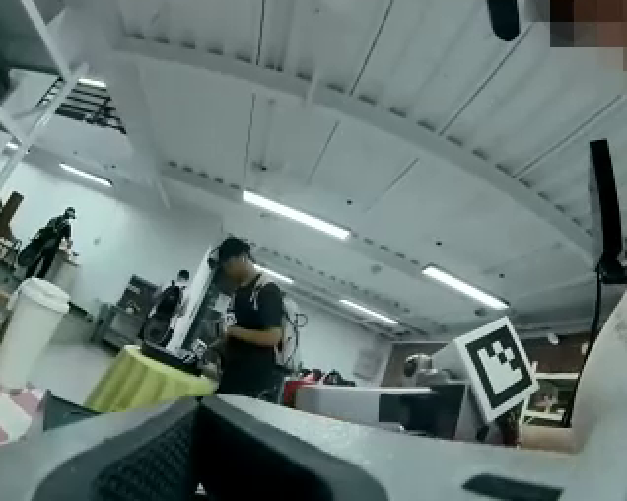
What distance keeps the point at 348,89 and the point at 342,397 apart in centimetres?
239.3

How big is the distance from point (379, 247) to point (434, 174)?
1.728 metres

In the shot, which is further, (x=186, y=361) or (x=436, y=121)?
(x=436, y=121)

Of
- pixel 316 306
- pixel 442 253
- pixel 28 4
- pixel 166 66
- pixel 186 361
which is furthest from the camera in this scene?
pixel 316 306

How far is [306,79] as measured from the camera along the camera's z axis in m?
2.164

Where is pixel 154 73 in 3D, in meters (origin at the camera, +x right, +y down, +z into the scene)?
(-1.374, -1.731, 2.302)

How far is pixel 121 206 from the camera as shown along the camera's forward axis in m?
3.971

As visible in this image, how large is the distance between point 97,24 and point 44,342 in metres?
2.552

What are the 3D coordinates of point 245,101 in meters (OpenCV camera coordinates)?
(-0.537, -1.355, 2.506)

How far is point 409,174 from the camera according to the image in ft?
9.451

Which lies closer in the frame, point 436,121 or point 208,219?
point 436,121

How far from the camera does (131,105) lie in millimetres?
2480

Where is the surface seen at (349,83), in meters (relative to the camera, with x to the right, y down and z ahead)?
(0.332, -1.212, 2.150)

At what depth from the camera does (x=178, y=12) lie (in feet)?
5.626

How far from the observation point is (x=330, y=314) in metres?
5.192

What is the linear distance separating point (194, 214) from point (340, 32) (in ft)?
11.175

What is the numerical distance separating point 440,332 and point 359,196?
327.2 cm

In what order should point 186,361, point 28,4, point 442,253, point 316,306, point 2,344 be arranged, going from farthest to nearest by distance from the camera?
point 316,306, point 442,253, point 186,361, point 28,4, point 2,344

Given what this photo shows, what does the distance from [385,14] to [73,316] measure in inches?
196.21

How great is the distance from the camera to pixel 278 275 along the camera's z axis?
4.916 metres

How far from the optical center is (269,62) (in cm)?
209.1

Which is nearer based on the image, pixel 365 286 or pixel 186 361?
pixel 186 361

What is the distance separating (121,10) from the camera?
5.465 feet
